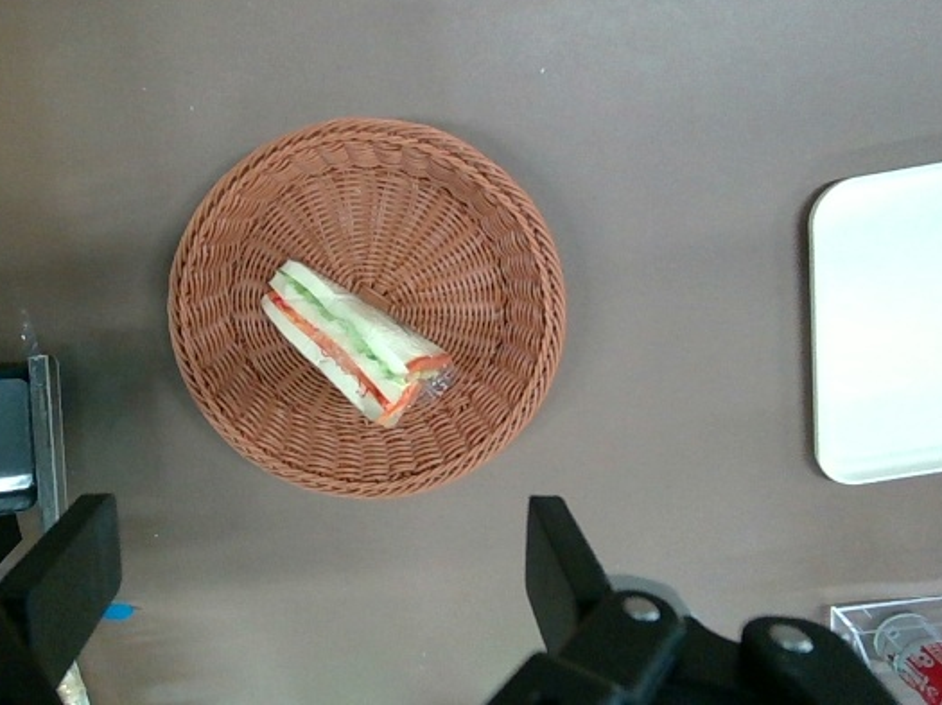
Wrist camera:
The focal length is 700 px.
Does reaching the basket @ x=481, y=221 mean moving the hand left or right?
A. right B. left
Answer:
A
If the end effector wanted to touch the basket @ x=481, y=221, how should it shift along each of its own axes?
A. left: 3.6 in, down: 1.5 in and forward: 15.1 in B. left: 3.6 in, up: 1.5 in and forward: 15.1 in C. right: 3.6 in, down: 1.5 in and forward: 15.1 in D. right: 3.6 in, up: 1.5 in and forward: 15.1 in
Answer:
D
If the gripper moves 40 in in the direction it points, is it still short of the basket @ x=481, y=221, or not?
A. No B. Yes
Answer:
A
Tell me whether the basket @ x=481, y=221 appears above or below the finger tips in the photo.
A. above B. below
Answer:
A
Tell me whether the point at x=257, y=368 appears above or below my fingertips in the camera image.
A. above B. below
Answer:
A
